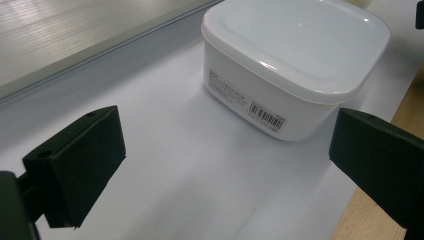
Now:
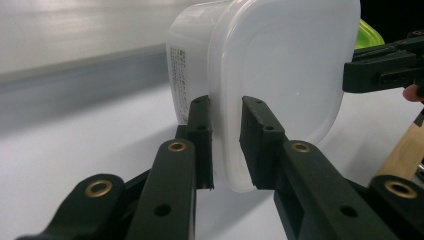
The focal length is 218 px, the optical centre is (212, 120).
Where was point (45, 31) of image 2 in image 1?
[60, 30]
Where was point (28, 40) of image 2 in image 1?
[49, 40]
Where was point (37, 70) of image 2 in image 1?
[64, 62]
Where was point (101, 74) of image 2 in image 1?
[118, 55]
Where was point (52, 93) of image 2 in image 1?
[82, 80]
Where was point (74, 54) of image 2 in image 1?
[90, 41]
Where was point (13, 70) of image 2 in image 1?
[45, 65]
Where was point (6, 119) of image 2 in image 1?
[52, 108]
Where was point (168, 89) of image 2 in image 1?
[182, 53]
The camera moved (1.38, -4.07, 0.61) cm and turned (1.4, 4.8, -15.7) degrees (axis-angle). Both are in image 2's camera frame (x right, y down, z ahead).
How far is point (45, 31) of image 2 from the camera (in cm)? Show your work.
Same point in image 1: (60, 30)
Lens distortion: small
Without the rotation = (60, 30) rotated by (-1.4, -4.8, 15.7) degrees = (65, -11)
Parallax in y = -11 − 31 = -42 px
Pixels from centre = -11 − 120 = -131 px
Depth = (focal length × move down − pixels from centre × move ahead) ÷ parallax = (218 × (-4.07) − (-131) × 0.61) ÷ (-42) = (-887.26 − (-79.91)) ÷ (-42) = -807.35 ÷ (-42) = 19.2 cm
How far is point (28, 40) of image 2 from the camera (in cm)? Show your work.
Same point in image 1: (49, 40)
Lens distortion: small
Without the rotation = (49, 40) rotated by (-1.4, -4.8, 15.7) degrees = (50, -5)
Parallax in y = -5 − 40 = -45 px
Pixels from centre = -5 − 120 = -125 px
Depth = (focal length × move down − pixels from centre × move ahead) ÷ parallax = (218 × (-4.07) − (-125) × 0.61) ÷ (-45) = (-887.26 − (-76.25)) ÷ (-45) = -811.01 ÷ (-45) = 18.0 cm
